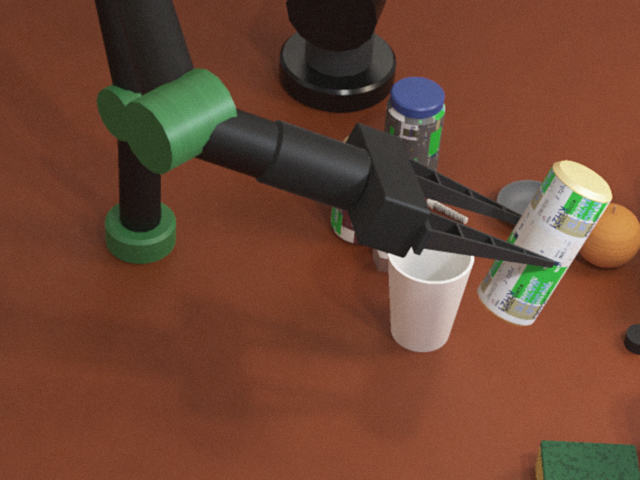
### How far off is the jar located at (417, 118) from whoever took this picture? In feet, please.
6.3 ft

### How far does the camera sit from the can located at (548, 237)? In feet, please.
4.5 ft

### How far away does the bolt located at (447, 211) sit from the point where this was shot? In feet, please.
6.5 ft

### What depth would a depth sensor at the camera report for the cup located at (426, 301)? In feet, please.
5.8 ft

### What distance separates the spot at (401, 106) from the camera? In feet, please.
6.3 ft

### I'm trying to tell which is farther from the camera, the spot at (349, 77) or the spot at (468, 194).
The spot at (349, 77)

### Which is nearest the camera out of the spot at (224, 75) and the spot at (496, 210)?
The spot at (496, 210)

